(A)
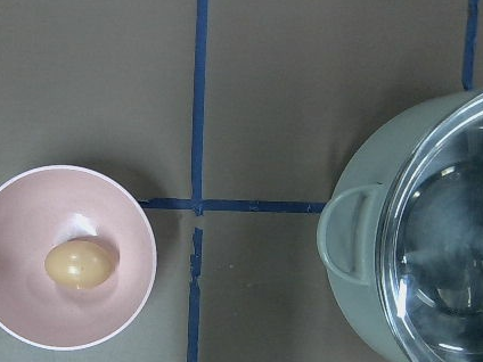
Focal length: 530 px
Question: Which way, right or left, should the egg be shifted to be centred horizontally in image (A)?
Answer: right

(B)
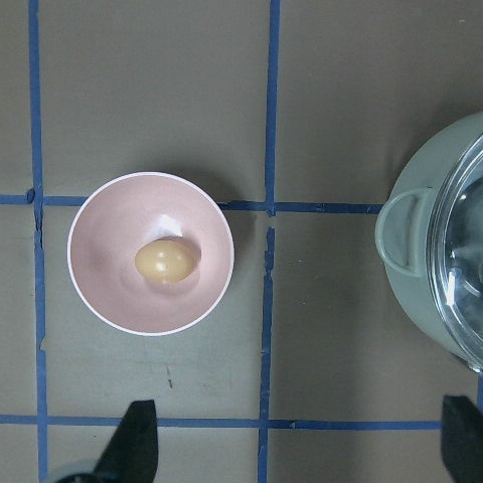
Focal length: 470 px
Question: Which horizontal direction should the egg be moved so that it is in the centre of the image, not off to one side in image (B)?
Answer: right

